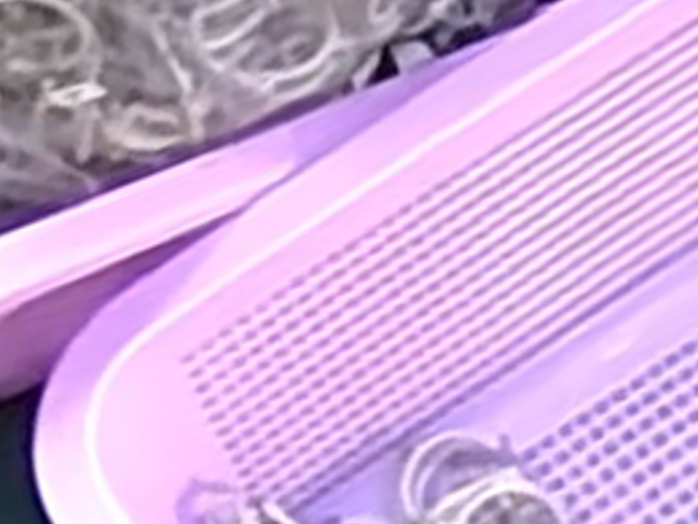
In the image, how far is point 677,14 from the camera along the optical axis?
416 millimetres

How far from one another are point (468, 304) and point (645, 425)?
45mm

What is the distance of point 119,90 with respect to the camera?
1.282 ft

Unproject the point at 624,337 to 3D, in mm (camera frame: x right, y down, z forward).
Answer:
(57, 16, 445)

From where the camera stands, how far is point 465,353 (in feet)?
1.424

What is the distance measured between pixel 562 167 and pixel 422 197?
3.2 cm

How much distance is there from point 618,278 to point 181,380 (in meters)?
0.101

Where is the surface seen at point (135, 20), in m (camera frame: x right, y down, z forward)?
(-0.039, -0.044, 0.380)

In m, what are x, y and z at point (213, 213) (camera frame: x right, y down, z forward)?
(-0.025, -0.009, 0.394)

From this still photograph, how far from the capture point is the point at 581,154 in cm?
42.3

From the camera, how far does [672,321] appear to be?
44.7cm

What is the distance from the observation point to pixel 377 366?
16.68 inches

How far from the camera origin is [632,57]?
0.416 meters

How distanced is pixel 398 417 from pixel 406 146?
62 millimetres

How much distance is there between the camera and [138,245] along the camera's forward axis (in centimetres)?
38.5

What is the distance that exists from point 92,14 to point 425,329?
0.097 meters

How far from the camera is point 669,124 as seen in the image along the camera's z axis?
432 millimetres
